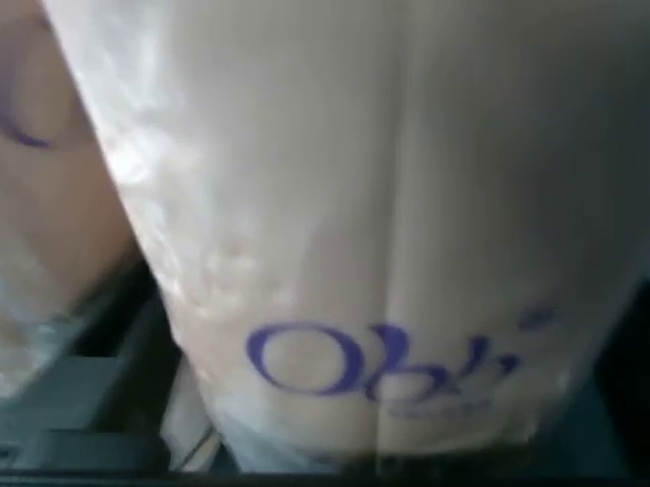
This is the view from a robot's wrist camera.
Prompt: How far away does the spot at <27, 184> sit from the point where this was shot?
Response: 3.1 inches.

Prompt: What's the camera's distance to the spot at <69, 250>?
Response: 3.5 inches.

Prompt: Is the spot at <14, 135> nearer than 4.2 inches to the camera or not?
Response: Yes.

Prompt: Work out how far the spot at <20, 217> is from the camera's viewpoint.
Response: 3.1 inches.

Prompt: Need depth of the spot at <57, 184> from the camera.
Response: 3.2 inches.

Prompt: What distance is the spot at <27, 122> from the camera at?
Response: 2.9 inches.

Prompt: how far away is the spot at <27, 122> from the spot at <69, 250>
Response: 1.1 inches.

